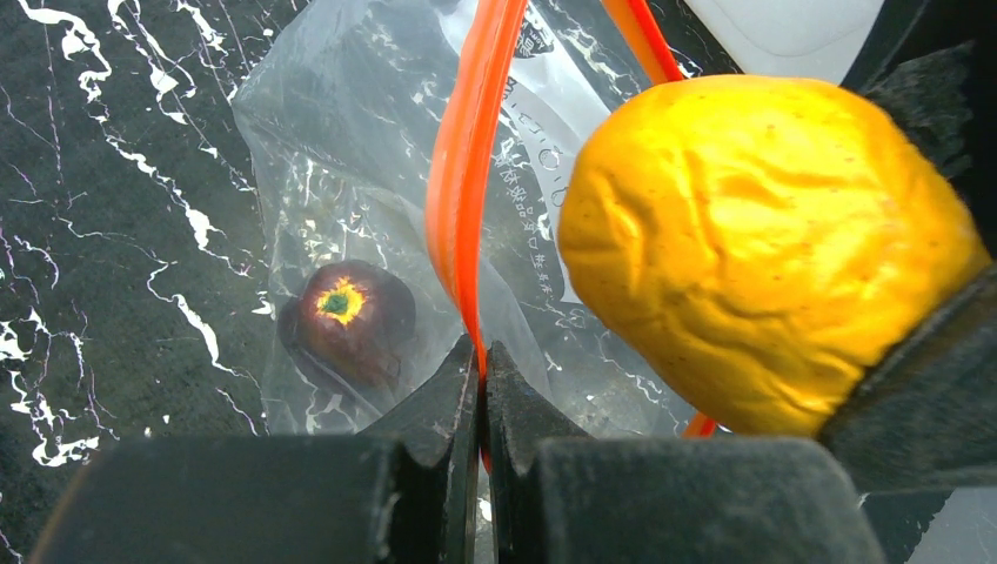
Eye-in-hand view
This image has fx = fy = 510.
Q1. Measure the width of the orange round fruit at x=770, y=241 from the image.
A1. 5.7 centimetres.

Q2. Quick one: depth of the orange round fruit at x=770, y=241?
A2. 7.3 centimetres.

